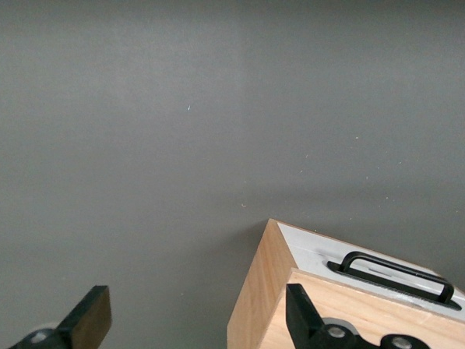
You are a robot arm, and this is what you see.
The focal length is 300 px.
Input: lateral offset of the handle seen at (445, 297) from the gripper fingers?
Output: right by 337 mm
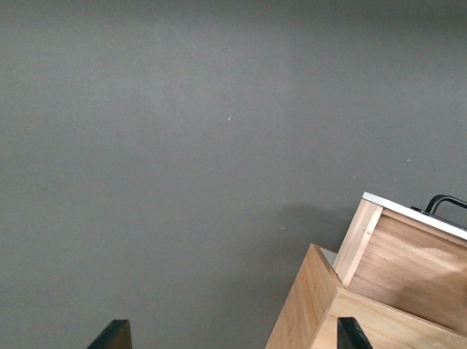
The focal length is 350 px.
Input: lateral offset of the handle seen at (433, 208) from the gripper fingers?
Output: right by 231 mm
